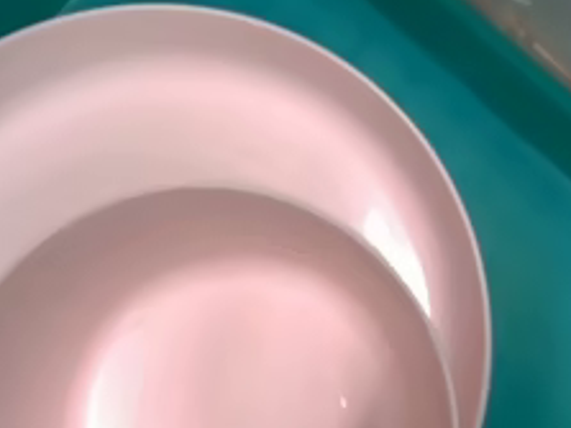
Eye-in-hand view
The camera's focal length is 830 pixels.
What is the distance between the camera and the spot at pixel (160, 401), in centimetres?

24.3 centimetres or so.

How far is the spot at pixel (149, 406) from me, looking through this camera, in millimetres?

It's roughly 244 millimetres from the lens.

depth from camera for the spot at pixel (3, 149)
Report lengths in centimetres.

It's roughly 25.8 centimetres from the lens.

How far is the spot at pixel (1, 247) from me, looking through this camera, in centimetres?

Depth: 25.8 centimetres.

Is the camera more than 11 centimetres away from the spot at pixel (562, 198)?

Yes

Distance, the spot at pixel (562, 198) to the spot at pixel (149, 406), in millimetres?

roughly 132 millimetres

